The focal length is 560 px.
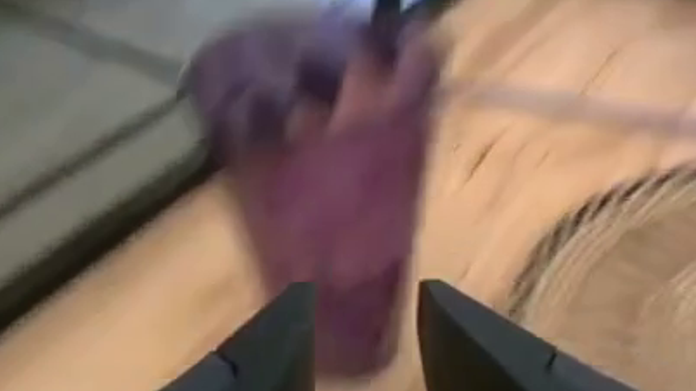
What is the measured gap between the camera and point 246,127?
0.620ft

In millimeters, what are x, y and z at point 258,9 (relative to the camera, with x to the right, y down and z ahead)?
(-469, -972, 2935)

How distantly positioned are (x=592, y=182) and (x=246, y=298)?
0.240 meters

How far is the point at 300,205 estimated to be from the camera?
20.2 cm

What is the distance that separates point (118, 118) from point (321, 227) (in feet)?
7.189

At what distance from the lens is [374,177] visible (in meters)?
0.205

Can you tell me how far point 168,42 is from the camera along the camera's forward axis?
2.710 meters

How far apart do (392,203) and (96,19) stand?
10.638 ft

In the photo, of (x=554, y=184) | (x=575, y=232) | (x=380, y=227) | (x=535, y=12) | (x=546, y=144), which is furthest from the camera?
(x=535, y=12)

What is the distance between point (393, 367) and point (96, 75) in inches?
100.93

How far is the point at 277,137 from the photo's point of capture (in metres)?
0.185

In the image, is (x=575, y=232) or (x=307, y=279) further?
(x=575, y=232)

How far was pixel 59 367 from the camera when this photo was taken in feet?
0.958

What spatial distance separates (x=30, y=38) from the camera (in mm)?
2866

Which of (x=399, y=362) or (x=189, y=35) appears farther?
(x=189, y=35)

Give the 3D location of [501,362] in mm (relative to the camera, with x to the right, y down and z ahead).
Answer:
(19, 21, 71)

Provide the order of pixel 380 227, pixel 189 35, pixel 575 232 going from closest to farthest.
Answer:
1. pixel 380 227
2. pixel 575 232
3. pixel 189 35

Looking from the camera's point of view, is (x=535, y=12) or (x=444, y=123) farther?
(x=535, y=12)

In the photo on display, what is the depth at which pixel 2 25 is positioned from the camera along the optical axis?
9.963 ft

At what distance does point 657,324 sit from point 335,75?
208 mm

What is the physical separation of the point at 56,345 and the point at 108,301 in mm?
37

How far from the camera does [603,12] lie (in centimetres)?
57.8

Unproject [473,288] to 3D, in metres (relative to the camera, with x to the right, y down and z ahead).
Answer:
(0.071, 0.053, 0.320)
